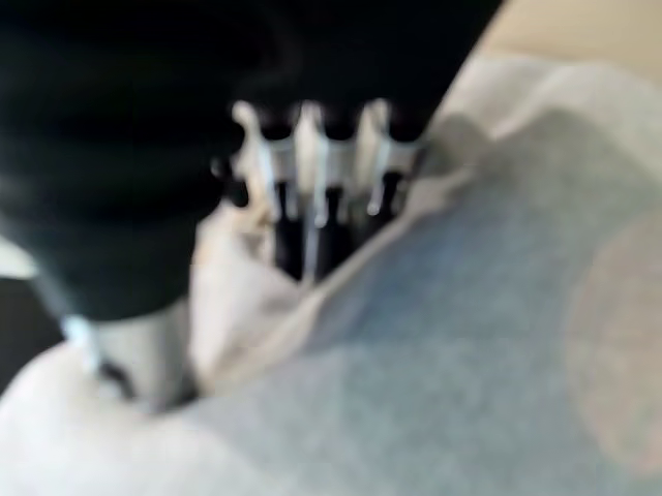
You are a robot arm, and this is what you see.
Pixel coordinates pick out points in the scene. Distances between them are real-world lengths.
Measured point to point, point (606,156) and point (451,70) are 9.5 cm apart.
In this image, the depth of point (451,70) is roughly 7.5 cm.
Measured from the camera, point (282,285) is 13.6 cm away.
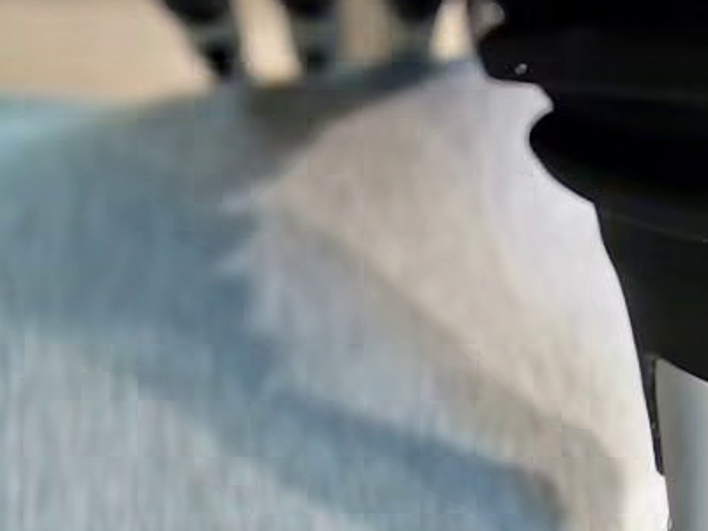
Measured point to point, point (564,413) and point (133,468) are 8.6 cm apart.
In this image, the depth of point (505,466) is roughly 11.3 cm.
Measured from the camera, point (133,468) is 10.8 cm away.
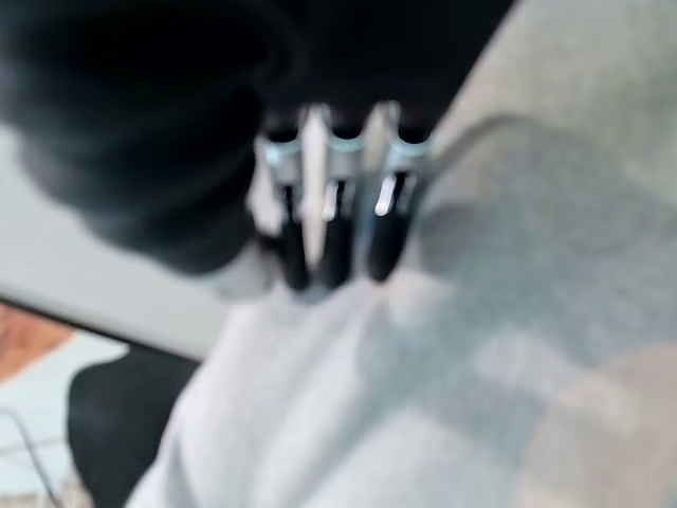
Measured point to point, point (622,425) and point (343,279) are 10.0 cm apart.
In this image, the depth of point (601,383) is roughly 11.2 cm.
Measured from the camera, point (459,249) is 14.0 cm away.
